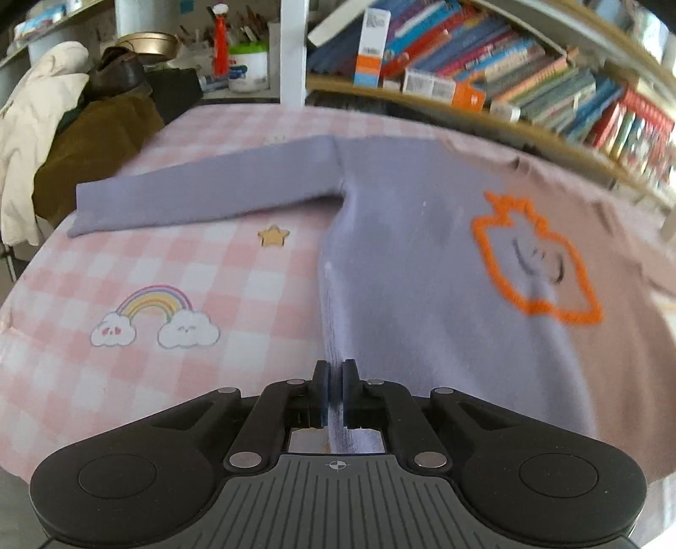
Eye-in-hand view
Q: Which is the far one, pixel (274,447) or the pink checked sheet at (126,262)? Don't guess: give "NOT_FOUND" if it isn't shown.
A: The pink checked sheet at (126,262).
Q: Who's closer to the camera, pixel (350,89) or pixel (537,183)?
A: Pixel (537,183).
